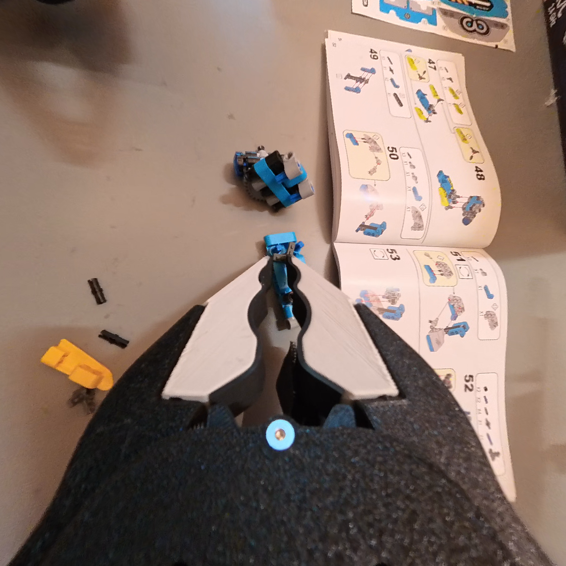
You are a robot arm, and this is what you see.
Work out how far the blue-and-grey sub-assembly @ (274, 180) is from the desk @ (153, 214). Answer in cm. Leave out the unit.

8.5

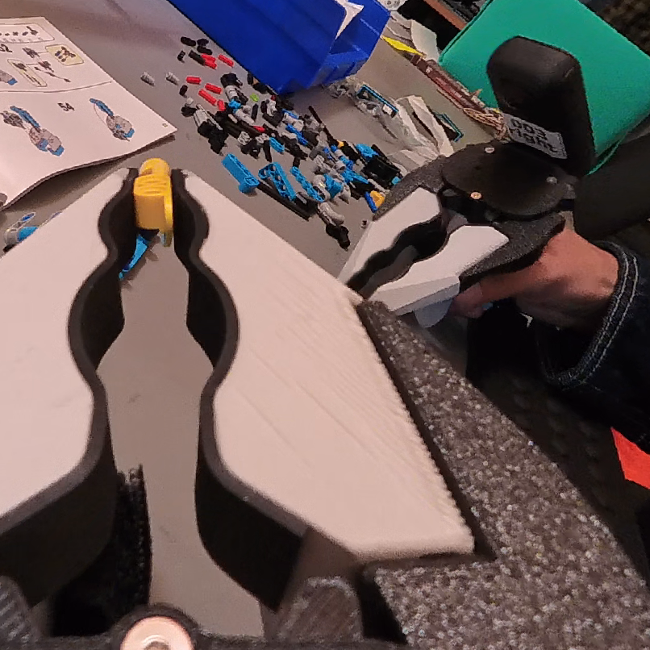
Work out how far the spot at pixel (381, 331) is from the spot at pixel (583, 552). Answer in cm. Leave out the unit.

3.4

